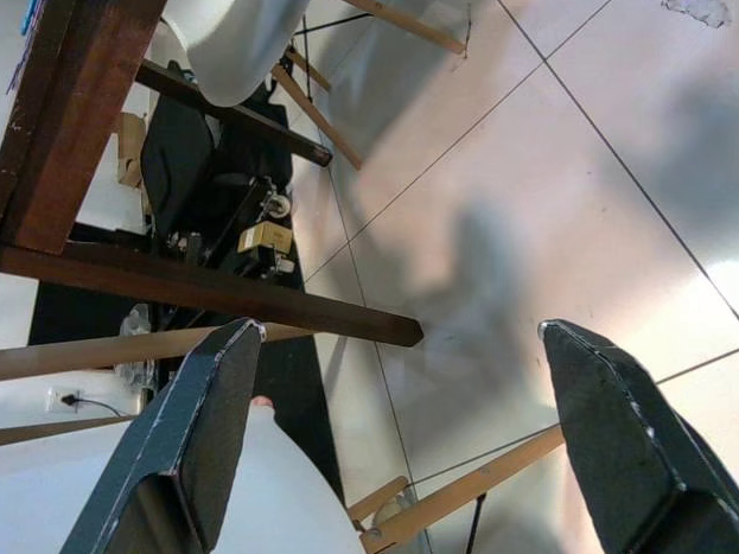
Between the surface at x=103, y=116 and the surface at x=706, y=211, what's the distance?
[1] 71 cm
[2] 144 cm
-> 1
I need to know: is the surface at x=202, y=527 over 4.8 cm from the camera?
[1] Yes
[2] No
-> 1
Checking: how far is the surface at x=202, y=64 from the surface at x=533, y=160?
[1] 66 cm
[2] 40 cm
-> 1
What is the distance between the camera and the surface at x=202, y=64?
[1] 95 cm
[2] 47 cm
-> 1
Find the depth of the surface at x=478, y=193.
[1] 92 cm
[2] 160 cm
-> 1
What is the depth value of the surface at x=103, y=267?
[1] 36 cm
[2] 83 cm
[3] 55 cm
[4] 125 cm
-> 3
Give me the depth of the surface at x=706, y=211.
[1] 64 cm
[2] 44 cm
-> 1
